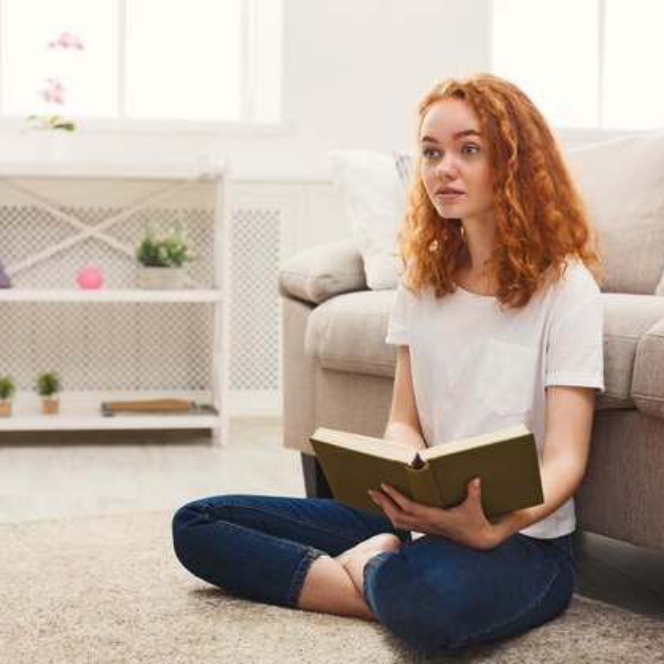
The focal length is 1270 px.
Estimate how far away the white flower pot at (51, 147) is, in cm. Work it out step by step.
Edge pixels: (25, 138), (72, 138)
Actual size ≈ 14.9 cm
Size in the image = 72 - 25 = 47 px
Depth = focal length · actual size / size in the image = 1270 · 14.9 / 47 = 402.6 cm
